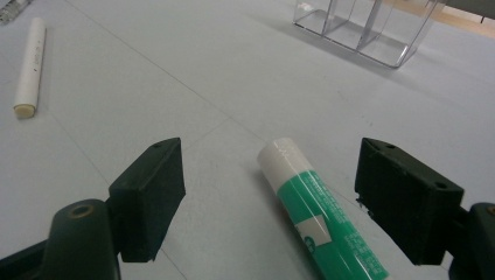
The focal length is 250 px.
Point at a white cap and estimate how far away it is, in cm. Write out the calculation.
Location: (283, 160)
Endpoints: (264, 173), (300, 151)
Span in the image = sqrt((300 - 264)^2 + (173 - 151)^2) = 42 px
Real span ≈ 2.4 cm
Depth = focal length * real span / span in the image = 250 * 2.4 / 42 = 14.3 cm
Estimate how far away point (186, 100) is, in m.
0.205
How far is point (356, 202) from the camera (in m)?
0.153
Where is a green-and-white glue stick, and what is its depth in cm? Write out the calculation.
Location: (348, 261)
Endpoints: (298, 233), (337, 205)
Span in the image = sqrt((337 - 298)^2 + (233 - 205)^2) = 48 px
Real span ≈ 2.3 cm
Depth = focal length * real span / span in the image = 250 * 2.3 / 48 = 12.0 cm
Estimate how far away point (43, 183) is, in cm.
15.3
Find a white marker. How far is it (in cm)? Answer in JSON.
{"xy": [28, 88], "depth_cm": 19.2}
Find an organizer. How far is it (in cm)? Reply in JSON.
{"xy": [381, 27], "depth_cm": 24.1}
